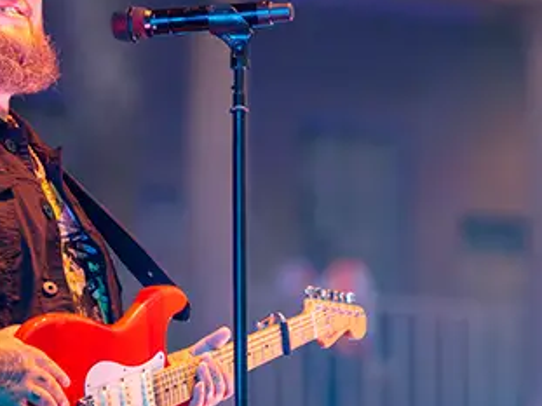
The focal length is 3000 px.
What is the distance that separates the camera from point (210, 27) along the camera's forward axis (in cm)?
755

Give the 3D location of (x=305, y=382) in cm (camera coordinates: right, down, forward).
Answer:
(31, 159, 2654)

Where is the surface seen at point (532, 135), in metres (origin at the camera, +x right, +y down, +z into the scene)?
(2.50, -0.65, 28.77)

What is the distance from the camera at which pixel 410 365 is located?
27.9 meters

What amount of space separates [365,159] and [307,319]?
929 inches

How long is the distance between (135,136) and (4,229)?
65.9 ft

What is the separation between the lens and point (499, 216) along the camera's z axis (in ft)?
108

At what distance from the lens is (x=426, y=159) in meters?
32.5

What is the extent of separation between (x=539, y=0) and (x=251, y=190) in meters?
3.81

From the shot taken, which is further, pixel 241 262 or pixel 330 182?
pixel 330 182

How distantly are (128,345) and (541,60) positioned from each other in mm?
21766

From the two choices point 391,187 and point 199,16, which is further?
point 391,187

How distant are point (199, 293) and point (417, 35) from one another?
7.88 meters

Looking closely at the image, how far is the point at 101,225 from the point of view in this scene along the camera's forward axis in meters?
7.90

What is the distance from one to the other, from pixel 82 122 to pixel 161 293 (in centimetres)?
1905

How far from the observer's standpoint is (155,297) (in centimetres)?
749

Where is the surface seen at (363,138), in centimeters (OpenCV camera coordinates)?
(100, -70, 3236)

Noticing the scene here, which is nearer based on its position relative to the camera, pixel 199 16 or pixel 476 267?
pixel 199 16

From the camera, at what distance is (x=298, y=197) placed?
31.5 metres

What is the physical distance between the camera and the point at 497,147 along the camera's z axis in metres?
33.0

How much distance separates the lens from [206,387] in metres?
7.73
